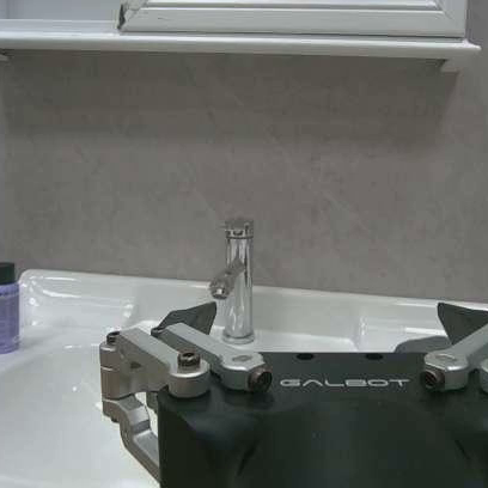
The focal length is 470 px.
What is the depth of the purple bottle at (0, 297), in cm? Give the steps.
Actual span ≈ 12.4 cm
Opposite edges: (0, 262), (0, 353)
Span in the image = 353 − 262 = 91 px
Distance from the camera = focal length × actual span / span in the image = 470 × 12.4 / 91 = 64.0 cm
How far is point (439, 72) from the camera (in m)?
0.729
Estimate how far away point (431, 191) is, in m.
0.748
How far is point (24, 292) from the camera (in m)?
0.784
